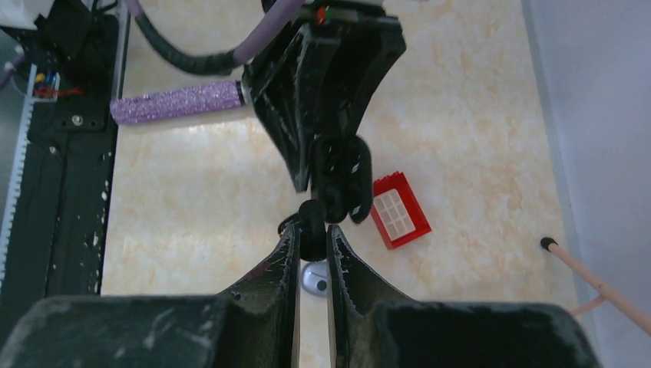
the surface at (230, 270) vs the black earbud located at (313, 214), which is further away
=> The surface at (230, 270).
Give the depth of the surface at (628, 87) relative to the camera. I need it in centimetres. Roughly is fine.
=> 47 cm.
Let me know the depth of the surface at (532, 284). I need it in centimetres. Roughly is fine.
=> 51 cm.
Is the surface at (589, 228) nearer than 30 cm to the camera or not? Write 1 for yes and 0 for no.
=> 0
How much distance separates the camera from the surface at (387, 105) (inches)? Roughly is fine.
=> 22 in.
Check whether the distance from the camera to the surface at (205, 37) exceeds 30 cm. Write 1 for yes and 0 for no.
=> 1
